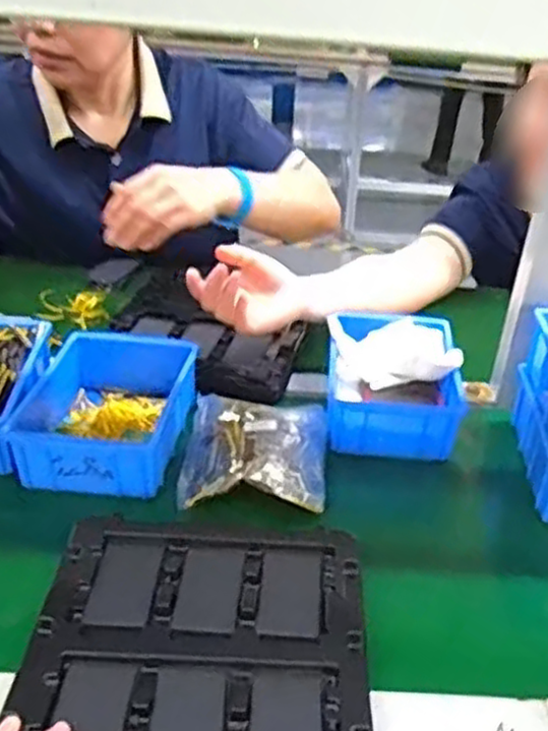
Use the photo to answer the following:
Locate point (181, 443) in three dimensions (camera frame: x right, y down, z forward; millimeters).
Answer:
(-89, 80, 732)

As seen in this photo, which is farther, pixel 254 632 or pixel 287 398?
pixel 287 398

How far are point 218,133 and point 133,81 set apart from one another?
133mm

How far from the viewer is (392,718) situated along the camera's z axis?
1.500 feet

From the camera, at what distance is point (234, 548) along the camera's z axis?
1.886 ft

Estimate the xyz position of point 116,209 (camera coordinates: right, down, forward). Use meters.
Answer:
(-0.178, -0.168, 0.921)

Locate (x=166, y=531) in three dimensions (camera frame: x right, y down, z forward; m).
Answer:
(-0.086, 0.135, 0.589)

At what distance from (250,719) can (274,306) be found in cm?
47.5

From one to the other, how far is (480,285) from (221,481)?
72.5 centimetres

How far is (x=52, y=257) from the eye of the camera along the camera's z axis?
1186mm

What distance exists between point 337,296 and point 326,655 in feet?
1.68

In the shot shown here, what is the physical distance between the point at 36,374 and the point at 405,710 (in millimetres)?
490

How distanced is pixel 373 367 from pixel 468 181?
1.662ft

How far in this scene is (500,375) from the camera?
0.84 m

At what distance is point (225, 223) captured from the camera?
1016 mm

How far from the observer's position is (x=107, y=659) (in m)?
0.47

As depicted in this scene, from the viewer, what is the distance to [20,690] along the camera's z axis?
17.23 inches

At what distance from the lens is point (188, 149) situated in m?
1.12

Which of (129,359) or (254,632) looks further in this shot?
(129,359)

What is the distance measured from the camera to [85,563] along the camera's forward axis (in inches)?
21.41
